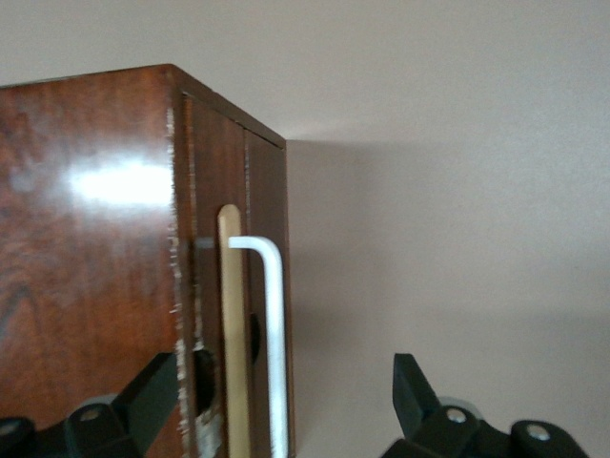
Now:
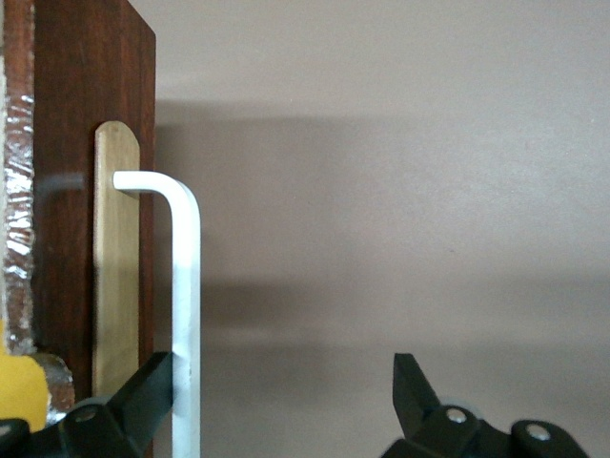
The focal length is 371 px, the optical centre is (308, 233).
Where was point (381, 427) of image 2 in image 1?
[510, 405]
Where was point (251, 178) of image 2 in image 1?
[402, 206]
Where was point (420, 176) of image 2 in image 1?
[550, 205]
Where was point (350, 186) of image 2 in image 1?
[487, 213]
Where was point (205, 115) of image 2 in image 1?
[362, 154]
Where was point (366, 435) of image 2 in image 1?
[497, 410]
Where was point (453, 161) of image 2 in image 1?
[580, 192]
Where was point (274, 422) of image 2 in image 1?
hidden
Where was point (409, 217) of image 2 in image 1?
[538, 238]
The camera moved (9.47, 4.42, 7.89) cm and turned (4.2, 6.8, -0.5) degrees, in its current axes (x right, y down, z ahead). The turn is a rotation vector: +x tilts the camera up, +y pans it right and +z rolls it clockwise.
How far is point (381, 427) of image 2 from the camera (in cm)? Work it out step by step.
Match in image 1: (510, 405)
Lens distortion: small
Corrected for the turn = (510, 405) rotated by (-4.2, -6.8, 0.5) degrees = (461, 430)
Parallax in x = 461 - 381 = 80 px
Pixels from centre = 461 - 308 = 153 px
Depth = (focal length · move right - pixels from centre · move ahead) / parallax = (371 · 9.47 - 153 · 7.89) / 80 = (3513.37 - 1207.17) / 80 = 2306.2 / 80 = 28.8 cm
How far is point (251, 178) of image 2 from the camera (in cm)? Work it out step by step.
Match in image 1: (402, 206)
Lens distortion: small
Corrected for the turn = (402, 206) rotated by (-4.2, -6.8, 0.5) degrees = (356, 234)
Parallax in x = 356 - 251 = 105 px
Pixels from centre = 356 - 308 = 48 px
Depth = (focal length · move right - pixels from centre · move ahead) / parallax = (371 · 9.47 - 48 · 7.89) / 105 = (3513.37 - 378.72) / 105 = 3134.65 / 105 = 29.9 cm
